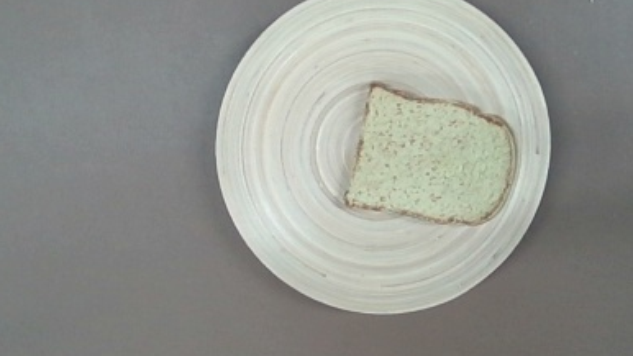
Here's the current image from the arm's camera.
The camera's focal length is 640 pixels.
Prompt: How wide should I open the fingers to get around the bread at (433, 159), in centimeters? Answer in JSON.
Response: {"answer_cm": 14.0}

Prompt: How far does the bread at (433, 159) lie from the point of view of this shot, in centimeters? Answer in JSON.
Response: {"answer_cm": 57.9}

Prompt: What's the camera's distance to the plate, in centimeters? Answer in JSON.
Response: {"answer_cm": 57.0}

